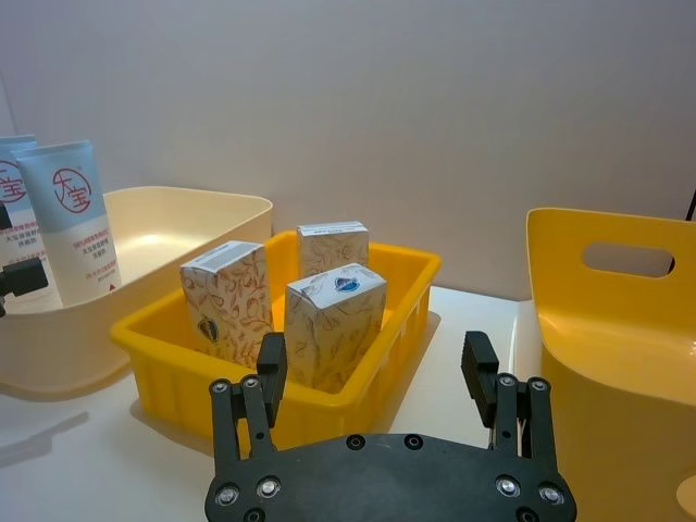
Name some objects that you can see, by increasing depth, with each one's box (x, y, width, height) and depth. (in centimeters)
1. small patterned box: [285, 263, 101, 130]; 26.8 cm
2. yellow plastic basket: [112, 232, 328, 217]; 27.5 cm
3. small patterned box: [181, 241, 92, 128]; 31.1 cm
4. cream plastic bin: [0, 187, 273, 212]; 31.2 cm
5. blue white squeeze tube: [15, 140, 106, 167]; 34.5 cm
6. small patterned box: [298, 221, 71, 56]; 38.0 cm
7. blue white squeeze tube: [0, 135, 61, 178]; 39.8 cm
8. yellow bin with handle: [527, 209, 169, 313]; 40.6 cm

